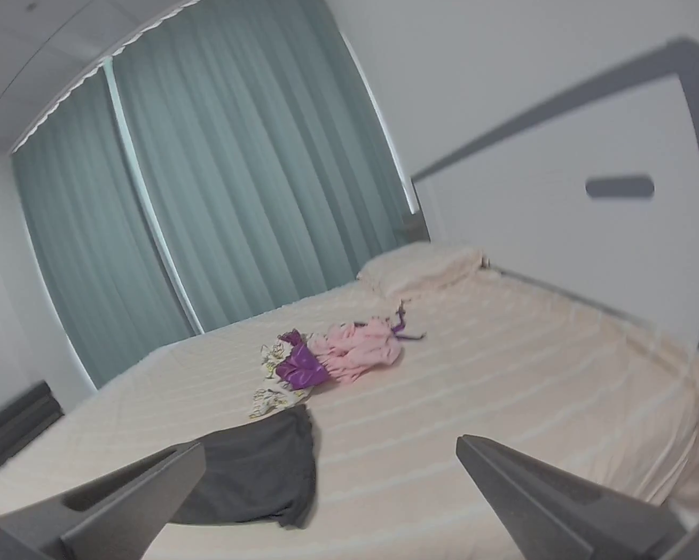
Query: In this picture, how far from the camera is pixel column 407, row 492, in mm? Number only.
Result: 302
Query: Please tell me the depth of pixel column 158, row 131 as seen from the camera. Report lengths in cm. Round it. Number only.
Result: 166
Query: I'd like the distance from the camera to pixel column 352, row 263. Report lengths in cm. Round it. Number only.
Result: 196
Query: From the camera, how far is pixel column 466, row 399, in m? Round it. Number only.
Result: 0.44
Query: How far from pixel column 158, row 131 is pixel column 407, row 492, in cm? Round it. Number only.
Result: 244
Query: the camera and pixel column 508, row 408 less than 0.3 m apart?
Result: Nope.
